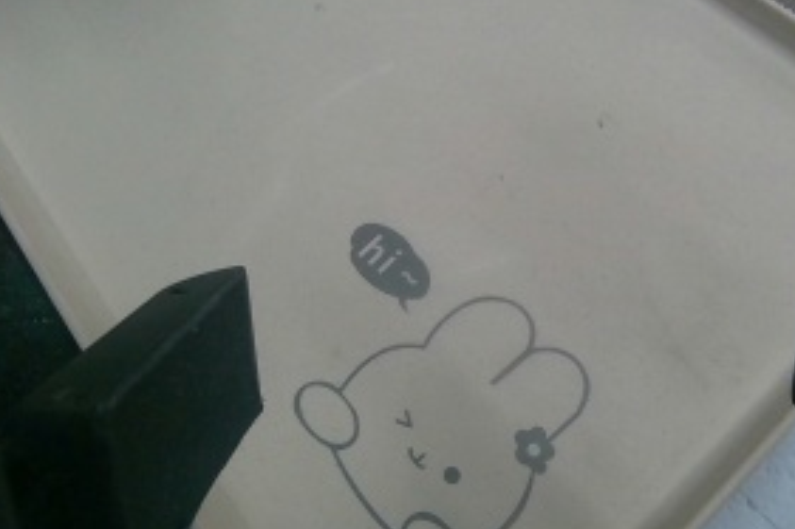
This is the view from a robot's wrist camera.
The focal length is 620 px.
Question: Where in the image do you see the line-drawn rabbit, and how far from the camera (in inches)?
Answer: (442,454), 6.7 inches

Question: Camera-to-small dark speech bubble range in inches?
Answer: 7.8 inches

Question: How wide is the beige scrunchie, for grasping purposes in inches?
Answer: Not found

